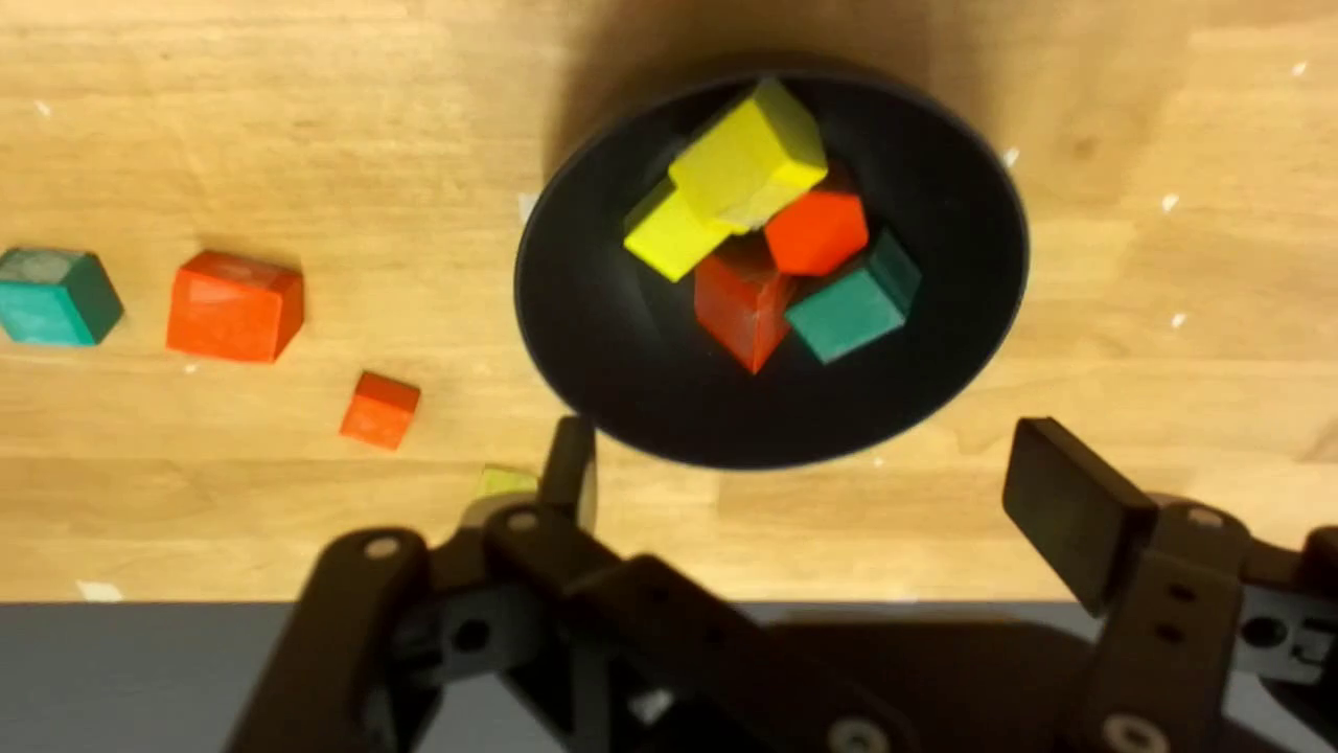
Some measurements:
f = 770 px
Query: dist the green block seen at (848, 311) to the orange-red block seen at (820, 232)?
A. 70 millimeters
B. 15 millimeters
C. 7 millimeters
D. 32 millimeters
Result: D
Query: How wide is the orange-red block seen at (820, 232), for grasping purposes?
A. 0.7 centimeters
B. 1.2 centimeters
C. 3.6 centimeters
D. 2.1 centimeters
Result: C
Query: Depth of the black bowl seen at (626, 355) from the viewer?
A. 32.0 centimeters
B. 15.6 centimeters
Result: A
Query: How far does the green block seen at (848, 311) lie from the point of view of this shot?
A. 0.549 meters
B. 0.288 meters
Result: B
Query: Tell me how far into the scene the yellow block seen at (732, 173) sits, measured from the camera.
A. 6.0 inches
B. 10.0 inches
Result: B
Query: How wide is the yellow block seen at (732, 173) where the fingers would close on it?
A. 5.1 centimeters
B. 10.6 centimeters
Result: A
